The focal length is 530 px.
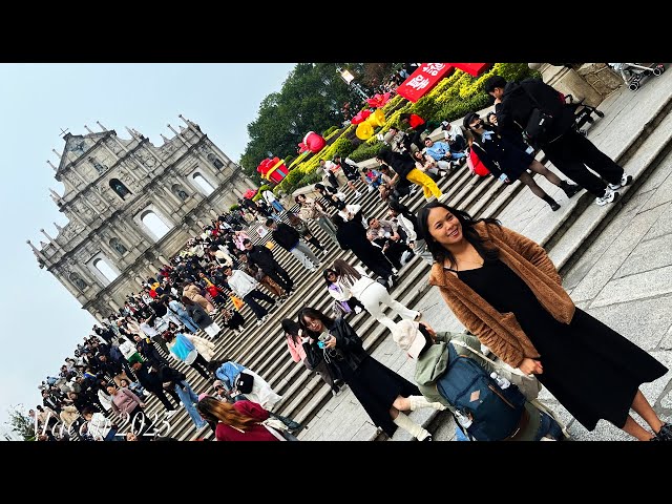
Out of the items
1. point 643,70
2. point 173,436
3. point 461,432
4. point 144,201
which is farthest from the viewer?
point 144,201

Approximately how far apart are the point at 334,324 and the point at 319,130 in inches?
2374

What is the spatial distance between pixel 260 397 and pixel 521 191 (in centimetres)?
565

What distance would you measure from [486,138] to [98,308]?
48.7 meters

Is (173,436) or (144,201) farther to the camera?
(144,201)

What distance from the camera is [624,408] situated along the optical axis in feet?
10.3

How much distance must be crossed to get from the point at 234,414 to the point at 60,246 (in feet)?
175

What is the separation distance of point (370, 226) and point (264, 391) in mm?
4451

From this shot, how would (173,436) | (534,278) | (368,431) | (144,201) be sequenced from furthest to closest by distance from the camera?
(144,201) > (173,436) > (368,431) > (534,278)

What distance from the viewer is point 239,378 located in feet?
22.7

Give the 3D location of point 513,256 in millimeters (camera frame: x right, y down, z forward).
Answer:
(1109, 29, 3287)

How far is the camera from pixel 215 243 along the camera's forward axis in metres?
22.9

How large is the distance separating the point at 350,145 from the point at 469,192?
54.0 ft

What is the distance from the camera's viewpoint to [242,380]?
22.7 feet

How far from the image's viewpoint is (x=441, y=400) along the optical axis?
12.7 feet

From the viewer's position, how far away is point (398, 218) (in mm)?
9750

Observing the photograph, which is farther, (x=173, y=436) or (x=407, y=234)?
(x=173, y=436)

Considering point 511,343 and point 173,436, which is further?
point 173,436

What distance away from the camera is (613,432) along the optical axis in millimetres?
3713

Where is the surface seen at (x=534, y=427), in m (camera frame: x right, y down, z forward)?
(1.42, 1.26, 3.77)

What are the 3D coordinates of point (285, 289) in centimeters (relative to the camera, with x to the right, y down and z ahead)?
(-137, 100, 1420)

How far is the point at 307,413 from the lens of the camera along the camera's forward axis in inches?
324

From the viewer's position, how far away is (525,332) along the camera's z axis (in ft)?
11.0
